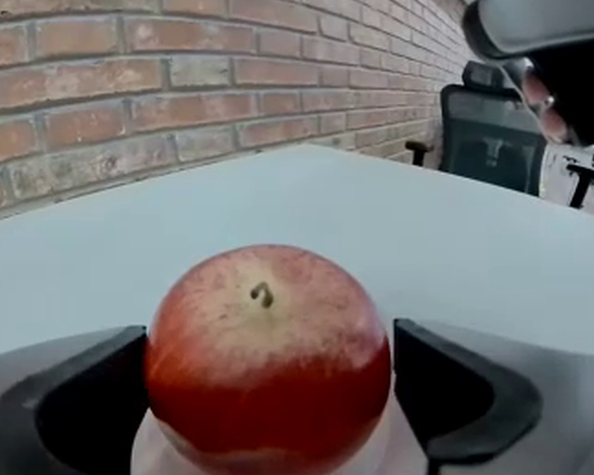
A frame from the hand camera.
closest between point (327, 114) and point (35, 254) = point (35, 254)
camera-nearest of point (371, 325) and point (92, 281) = point (371, 325)
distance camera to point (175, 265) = 205mm
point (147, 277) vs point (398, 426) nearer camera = point (398, 426)
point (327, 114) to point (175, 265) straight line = 541mm
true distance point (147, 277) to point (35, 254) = 130mm
